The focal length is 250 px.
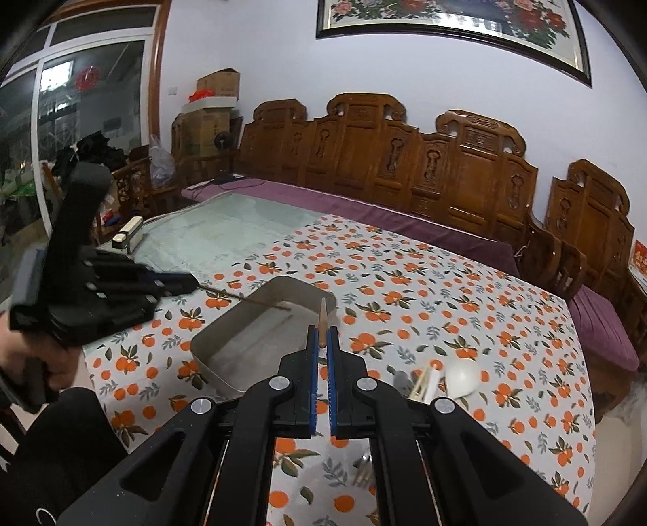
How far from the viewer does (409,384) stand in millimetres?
307

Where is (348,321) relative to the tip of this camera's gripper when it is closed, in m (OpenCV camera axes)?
(0.043, 0.045, 0.282)

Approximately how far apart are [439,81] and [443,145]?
40.0 centimetres

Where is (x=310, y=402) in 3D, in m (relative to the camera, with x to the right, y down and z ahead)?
(-0.004, 0.043, 0.076)

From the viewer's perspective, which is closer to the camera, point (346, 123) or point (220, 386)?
point (220, 386)

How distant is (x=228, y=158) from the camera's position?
1806 mm

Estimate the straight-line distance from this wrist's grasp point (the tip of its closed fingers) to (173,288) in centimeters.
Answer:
14.9

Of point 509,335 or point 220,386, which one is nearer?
point 220,386

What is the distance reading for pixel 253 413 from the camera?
0.065 m

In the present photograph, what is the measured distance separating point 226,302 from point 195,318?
0.216ft

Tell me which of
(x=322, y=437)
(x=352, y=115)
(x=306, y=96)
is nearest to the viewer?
(x=322, y=437)

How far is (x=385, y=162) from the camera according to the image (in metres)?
1.287

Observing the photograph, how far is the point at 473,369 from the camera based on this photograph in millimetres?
295

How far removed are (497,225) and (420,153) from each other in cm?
56.4

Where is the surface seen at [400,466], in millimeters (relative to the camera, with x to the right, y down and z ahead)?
(19, 48, 45)

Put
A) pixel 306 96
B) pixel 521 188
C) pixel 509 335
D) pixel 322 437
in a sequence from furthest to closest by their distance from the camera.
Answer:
pixel 306 96 → pixel 521 188 → pixel 509 335 → pixel 322 437

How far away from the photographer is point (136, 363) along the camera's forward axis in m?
0.288

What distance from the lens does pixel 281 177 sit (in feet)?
5.504

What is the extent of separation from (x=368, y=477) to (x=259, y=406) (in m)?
0.232

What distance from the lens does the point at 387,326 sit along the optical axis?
1.325 feet

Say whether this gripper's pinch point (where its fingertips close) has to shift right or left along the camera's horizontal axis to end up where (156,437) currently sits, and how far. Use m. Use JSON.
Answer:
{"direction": "left", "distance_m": 0.049}

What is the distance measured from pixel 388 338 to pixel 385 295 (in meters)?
0.114

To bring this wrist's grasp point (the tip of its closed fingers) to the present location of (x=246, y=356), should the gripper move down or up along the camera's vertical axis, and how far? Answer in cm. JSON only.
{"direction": "down", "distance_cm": 8.3}

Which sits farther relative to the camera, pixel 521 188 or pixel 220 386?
pixel 521 188

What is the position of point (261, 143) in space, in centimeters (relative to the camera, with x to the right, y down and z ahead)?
(-47.4, -101.1, 171.2)

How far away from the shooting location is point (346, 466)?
21.1 cm

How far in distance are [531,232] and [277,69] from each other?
6.565ft
